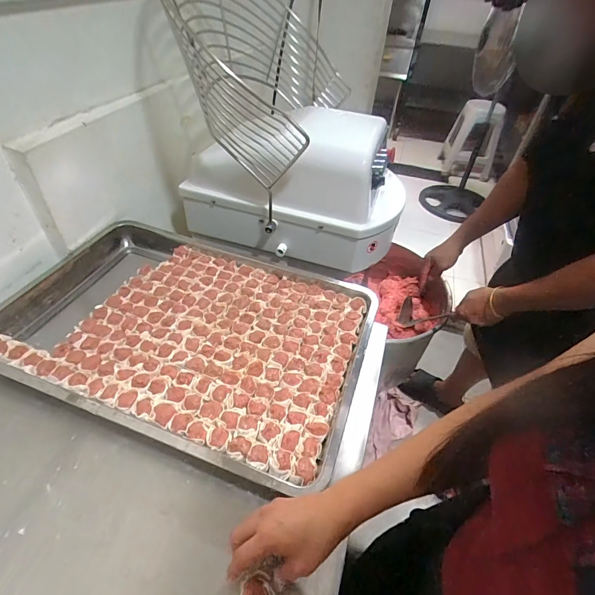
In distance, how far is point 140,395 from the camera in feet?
1.67

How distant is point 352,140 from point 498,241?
0.96m

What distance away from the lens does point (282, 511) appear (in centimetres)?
36.0

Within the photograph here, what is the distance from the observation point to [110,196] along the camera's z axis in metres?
0.78

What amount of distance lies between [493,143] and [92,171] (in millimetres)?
2538

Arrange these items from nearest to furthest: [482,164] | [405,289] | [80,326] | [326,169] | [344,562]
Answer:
[344,562] < [80,326] < [326,169] < [405,289] < [482,164]

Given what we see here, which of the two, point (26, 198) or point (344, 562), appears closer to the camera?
point (344, 562)

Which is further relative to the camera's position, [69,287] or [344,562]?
[69,287]

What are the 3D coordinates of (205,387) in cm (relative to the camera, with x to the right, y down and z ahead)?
(-13.6, 13.3, 52.6)

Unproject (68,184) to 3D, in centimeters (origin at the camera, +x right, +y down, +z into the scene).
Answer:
(-42.6, -21.1, 66.1)

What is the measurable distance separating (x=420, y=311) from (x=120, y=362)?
833mm

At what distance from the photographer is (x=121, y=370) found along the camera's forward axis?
0.53m

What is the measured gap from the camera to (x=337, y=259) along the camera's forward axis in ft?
2.77

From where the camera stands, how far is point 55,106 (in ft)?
2.23

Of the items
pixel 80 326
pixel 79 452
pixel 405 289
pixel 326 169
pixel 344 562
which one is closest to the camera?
pixel 344 562

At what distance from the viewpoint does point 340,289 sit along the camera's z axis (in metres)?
0.68

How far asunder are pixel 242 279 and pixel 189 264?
0.386 ft

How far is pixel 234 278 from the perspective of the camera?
69.7cm

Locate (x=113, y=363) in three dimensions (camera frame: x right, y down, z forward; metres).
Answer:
(-0.281, 0.100, 0.541)

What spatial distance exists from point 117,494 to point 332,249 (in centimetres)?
61.0

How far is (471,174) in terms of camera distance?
2547 millimetres

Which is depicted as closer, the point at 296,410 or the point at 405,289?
the point at 296,410

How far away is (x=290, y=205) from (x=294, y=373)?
0.40 meters
